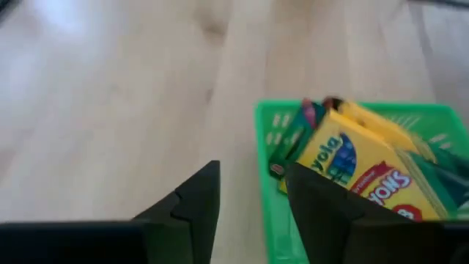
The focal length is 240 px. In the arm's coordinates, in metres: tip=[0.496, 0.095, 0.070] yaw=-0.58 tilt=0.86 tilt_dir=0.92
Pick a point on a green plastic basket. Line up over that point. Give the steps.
Green plastic basket: at (432, 120)
Spot straight below the gripper: (238, 208)
Offset right in the image ≈ 0.146 m
Offset up in the image ≈ 0.058 m
Image right, in the arm's axes = (cos(yaw), sin(yaw)) = (cos(-0.58), sin(-0.58)) = (0.836, -0.548)
Image up, in the arm's axes = (-sin(yaw), cos(yaw)) = (0.548, 0.836)
Move = offset right * image right + offset up * image up = 0.146 * (0.836, -0.548) + 0.058 * (0.548, 0.836) = (0.154, -0.032) m
New position = tip + move = (0.496, 0.095) + (0.154, -0.032) = (0.650, 0.063) m
Length of the move = sqrt(0.154^2 + (-0.032)^2) = 0.157 m
Lined up before moving (within 0.02 m)? 0.157 >= 0.02, so no
